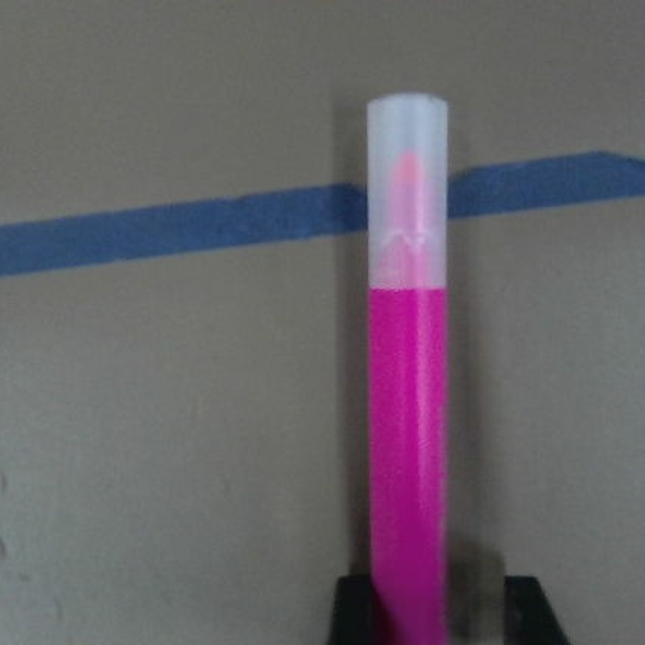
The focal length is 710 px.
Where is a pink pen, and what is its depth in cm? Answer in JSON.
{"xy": [406, 122], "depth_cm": 13.1}
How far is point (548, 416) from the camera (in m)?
0.152
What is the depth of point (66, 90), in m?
0.137
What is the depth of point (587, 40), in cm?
14.2
